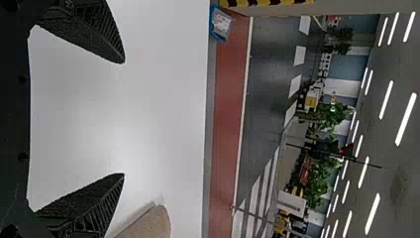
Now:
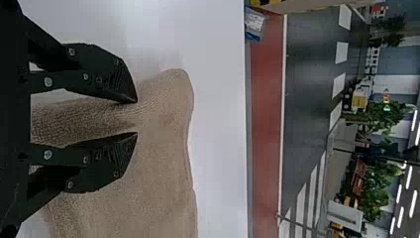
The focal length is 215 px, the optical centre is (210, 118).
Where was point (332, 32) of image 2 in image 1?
[292, 36]
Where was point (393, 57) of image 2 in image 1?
[342, 63]
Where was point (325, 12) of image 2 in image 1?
[288, 17]
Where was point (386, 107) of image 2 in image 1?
[332, 108]
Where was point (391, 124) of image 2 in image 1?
[335, 123]
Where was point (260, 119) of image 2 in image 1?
[221, 116]
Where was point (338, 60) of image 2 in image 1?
[296, 63]
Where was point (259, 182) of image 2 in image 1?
[216, 176]
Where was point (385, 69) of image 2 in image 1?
[334, 74]
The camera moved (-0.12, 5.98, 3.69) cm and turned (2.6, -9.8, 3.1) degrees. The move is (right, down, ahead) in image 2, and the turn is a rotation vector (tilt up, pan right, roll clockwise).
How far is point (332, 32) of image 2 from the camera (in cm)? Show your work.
Same point in image 1: (292, 36)
Lens distortion: small
Without the rotation = (292, 36) rotated by (-2.6, 9.8, -3.1) degrees = (331, 35)
Shift in y = 35 - 32 = 3 px, too small to triangulate
Depth: about 489.1 cm
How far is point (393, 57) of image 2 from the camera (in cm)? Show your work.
Same point in image 1: (342, 63)
Lens distortion: small
Without the rotation = (342, 63) rotated by (-2.6, 9.8, -3.1) degrees = (394, 58)
Shift in x = 394 - 393 = 1 px, too small to triangulate
Depth: about 1148.1 cm
